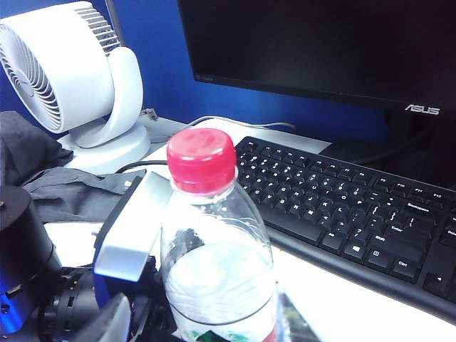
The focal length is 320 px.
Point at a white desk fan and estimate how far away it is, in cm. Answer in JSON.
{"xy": [64, 78], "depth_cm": 48.0}
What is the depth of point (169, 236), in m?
0.171
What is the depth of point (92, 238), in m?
0.421
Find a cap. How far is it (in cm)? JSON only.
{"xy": [201, 158], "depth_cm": 15.5}
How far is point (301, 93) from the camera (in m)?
0.386
